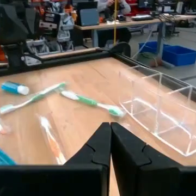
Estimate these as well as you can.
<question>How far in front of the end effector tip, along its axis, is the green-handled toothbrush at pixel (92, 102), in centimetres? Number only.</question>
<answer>27.4</answer>
